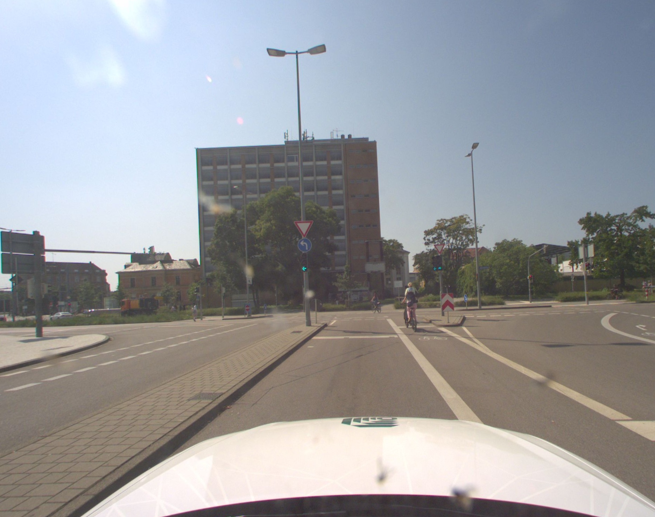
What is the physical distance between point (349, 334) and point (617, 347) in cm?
796

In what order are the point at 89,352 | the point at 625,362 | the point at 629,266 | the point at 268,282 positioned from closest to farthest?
the point at 625,362
the point at 89,352
the point at 629,266
the point at 268,282

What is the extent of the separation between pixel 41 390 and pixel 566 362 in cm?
998

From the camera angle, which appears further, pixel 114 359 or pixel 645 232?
pixel 645 232

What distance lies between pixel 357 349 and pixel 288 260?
44628 mm

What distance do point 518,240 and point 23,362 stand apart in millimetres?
47335

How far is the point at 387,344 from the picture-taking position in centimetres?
935

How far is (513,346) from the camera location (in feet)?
27.4

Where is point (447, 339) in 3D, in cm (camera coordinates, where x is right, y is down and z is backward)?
(369, 245, -988)

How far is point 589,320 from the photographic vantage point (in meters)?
12.8

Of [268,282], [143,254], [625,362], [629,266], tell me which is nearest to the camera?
[625,362]

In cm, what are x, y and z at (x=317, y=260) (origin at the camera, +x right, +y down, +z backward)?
(-135, 43, -5563)

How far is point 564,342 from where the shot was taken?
28.2 feet

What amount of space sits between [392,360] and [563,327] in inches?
333

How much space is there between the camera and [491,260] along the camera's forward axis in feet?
139

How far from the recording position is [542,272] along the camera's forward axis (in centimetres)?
4258

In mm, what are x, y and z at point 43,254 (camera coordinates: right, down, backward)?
(-17062, -100, -22857)

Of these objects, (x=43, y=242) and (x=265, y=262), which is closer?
(x=43, y=242)

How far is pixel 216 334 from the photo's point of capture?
1542cm

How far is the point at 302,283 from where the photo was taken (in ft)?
180

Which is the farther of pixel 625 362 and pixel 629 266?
pixel 629 266

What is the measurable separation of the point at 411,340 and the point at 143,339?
468 inches

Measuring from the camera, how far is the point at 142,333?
63.7ft
